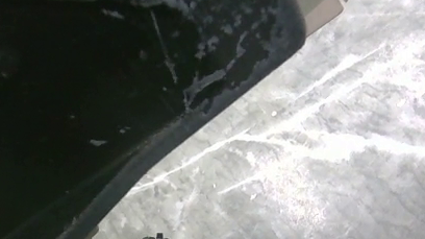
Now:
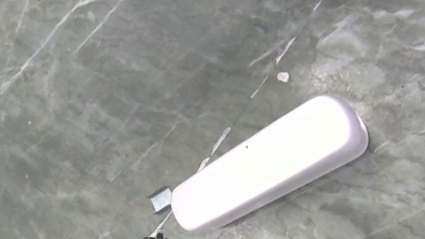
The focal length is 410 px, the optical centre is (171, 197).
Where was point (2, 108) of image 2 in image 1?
[124, 212]
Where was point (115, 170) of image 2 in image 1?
out of view
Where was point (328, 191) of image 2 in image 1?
out of view
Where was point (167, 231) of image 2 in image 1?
out of view
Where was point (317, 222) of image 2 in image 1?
out of view
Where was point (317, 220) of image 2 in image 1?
out of view
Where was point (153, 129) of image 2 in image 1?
out of view
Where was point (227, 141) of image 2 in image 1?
out of view
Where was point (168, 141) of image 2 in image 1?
out of view
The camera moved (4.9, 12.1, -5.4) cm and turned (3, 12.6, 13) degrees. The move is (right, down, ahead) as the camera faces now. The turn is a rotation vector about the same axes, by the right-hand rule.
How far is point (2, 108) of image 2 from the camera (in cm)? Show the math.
Same point in image 1: (124, 212)
Lens distortion: small
With the camera's turn undone = (124, 212) rotated by (-3, -12.6, -13) degrees = (37, 256)
Disparity in y = 256 - 108 = 148 px
Pixels from centre = 256 - 197 = 59 px
Depth = (focal length * move down - pixels from centre * move ahead) / disparity = (410 * 12.1 - 59 * (-5.4)) / 148 = (4961 - (-318.6)) / 148 = 5279.6 / 148 = 35.7 cm
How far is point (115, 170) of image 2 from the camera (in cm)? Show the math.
Same point in image 1: out of view, so can't triangulate
Depth by eye: about 29.3 cm
